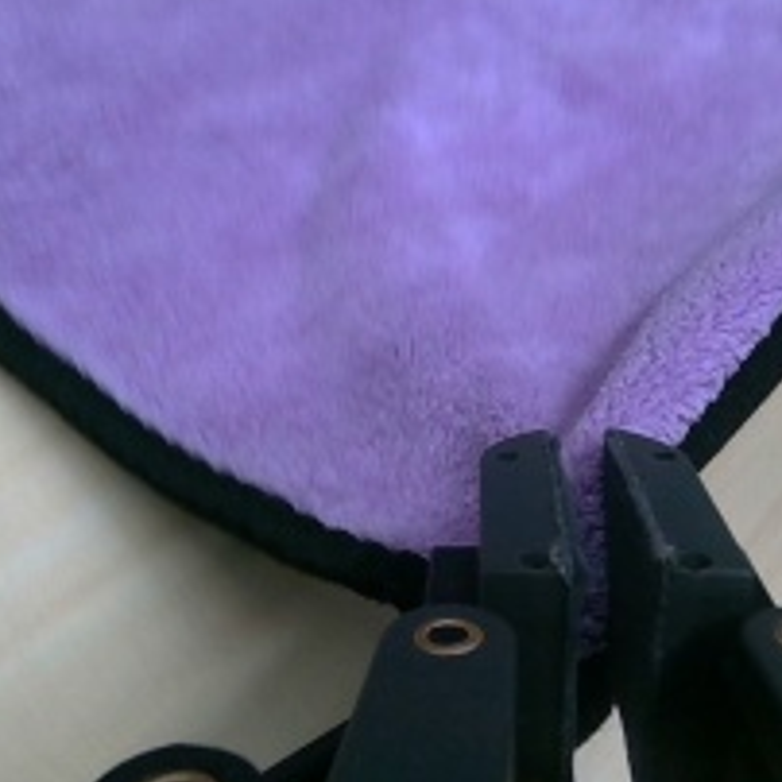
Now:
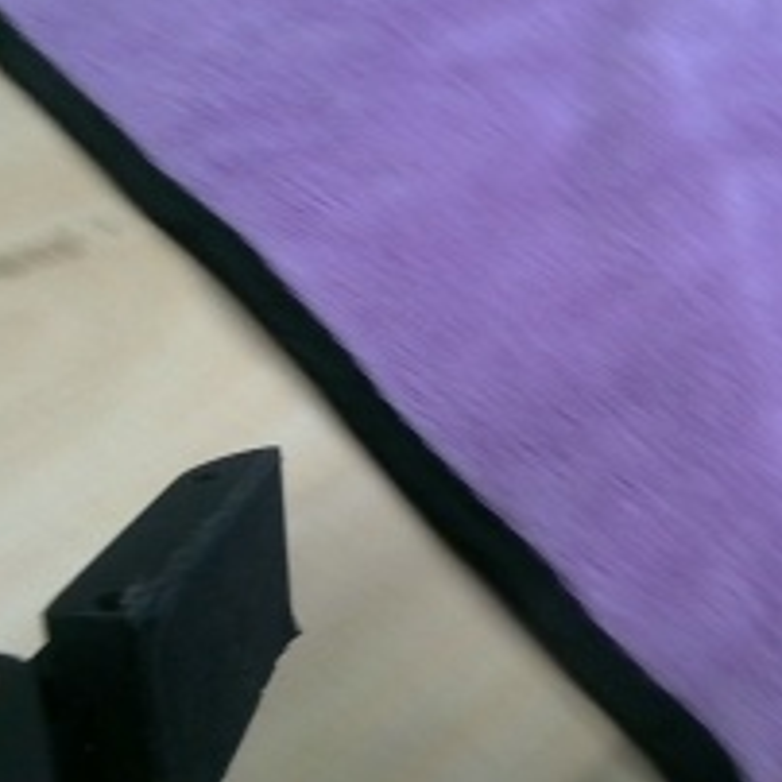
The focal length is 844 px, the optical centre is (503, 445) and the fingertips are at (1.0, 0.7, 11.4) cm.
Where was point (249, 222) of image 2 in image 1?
out of view
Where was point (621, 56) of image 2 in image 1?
[369, 126]
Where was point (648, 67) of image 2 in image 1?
[394, 137]
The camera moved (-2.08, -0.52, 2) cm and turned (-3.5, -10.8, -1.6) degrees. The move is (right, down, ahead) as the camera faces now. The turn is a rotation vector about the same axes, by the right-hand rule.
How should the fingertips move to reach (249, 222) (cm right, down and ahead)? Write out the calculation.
Same point in image 1: out of view, so can't triangulate
Depth by eye: about 17.7 cm
Right of the camera = (x - centre x) * depth / focal length = (249 - 503) * 17.7 / 844 = -5.3 cm
Down from the camera = (y - centre y) * depth / focal length = (222 - 445) * 17.7 / 844 = -4.7 cm
Offset = (right, down, depth) - fingertips = (-5.3, -4.7, 17.7) - (1.0, 0.7, 11.4) = (-6.3, -5.4, 6.3) cm
Between the fingers? no
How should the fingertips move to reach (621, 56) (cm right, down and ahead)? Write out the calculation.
Same point in image 1: (369, 126)
Lens distortion: small
With the camera's turn undone = (369, 126) rotated by (3.5, 10.8, 1.6) degrees = (538, 68)
Shift in x = 538 - 621 = -83 px
Pixels from centre = 538 - 503 = 35 px
Depth = (focal length * move right - pixels from centre * move ahead) / shift = (844 * (-2.08) - 35 * 2) / (-83) = (-1755.52 - 70) / (-83) = -1825.52 / (-83) = 22.0 cm
Right of the camera = (x - centre x) * depth / focal length = (621 - 503) * 22.0 / 844 = 3.1 cm
Down from the camera = (y - centre y) * depth / focal length = (56 - 445) * 22.0 / 844 = -10.1 cm
Offset = (right, down, depth) - fingertips = (3.1, -10.1, 22.0) - (1.0, 0.7, 11.4) = (2.1, -10.8, 10.6) cm
Between the fingers? no
